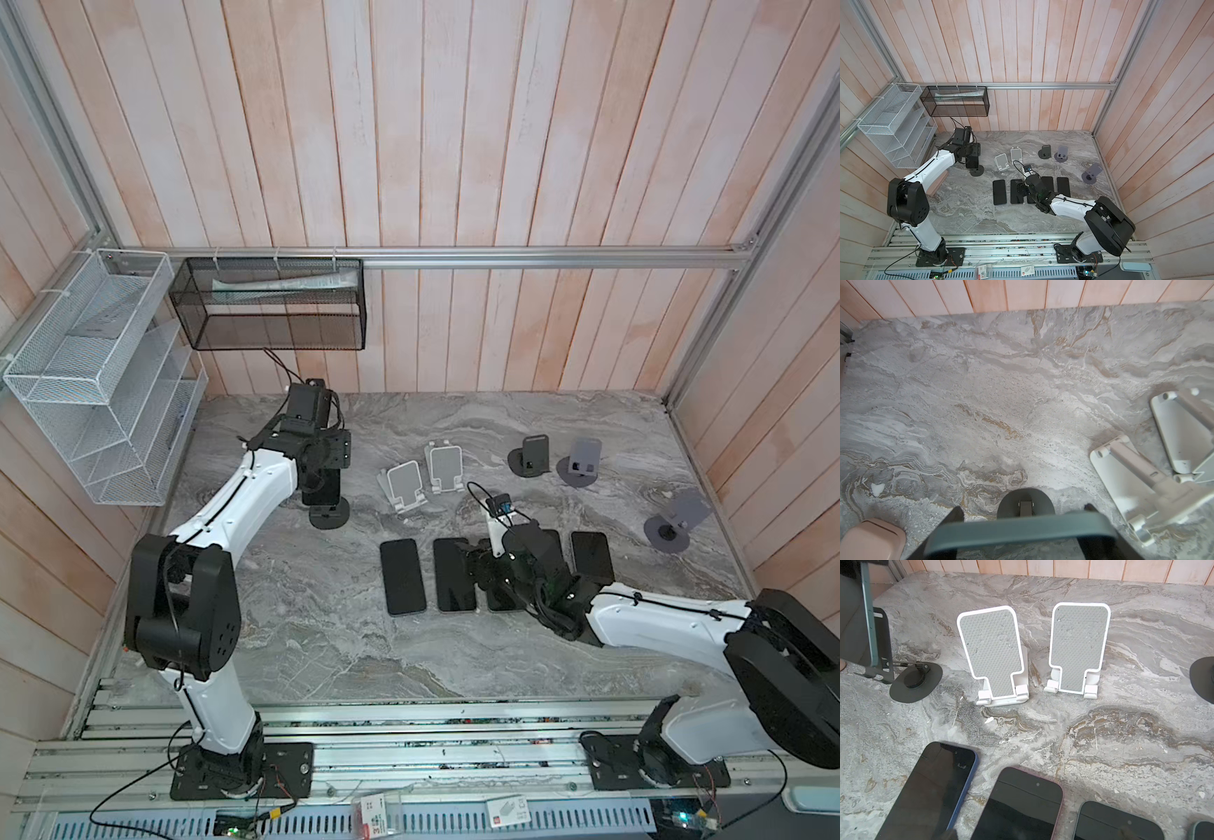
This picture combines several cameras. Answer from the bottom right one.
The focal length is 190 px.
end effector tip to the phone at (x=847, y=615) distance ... 31.0 centimeters.
